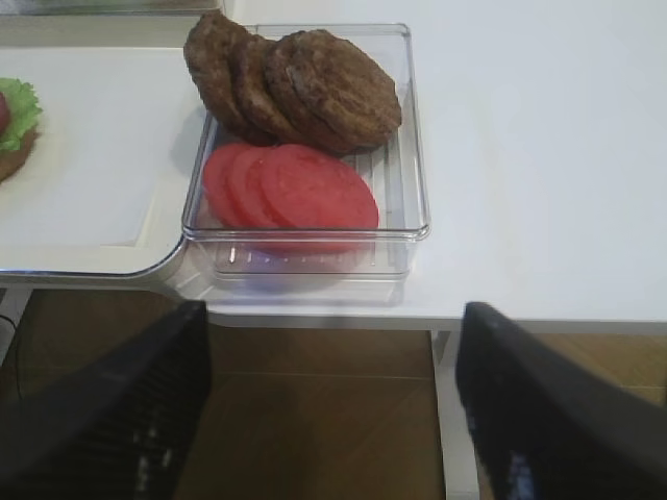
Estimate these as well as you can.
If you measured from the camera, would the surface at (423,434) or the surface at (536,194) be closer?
The surface at (536,194)

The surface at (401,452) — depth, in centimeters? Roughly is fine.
98 centimeters

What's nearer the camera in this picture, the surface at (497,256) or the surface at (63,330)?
The surface at (497,256)

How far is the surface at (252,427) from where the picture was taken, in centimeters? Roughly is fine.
102 centimeters

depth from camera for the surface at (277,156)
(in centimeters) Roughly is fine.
32 centimeters

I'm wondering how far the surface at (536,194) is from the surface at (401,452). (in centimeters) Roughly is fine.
77 centimeters

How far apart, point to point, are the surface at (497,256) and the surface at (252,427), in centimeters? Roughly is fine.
83 centimeters

